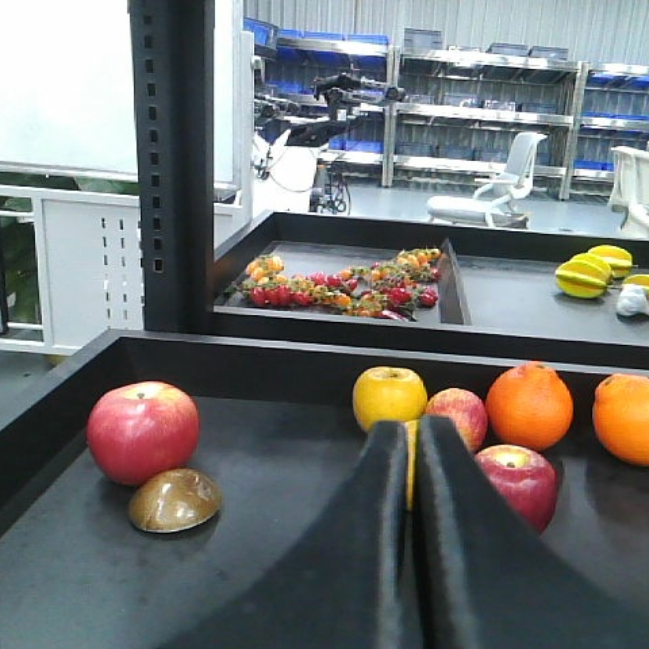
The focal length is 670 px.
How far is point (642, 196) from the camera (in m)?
2.83
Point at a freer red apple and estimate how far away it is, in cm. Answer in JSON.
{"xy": [518, 472], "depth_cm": 55.6}
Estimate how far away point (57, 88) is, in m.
1.32
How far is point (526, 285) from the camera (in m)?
1.34
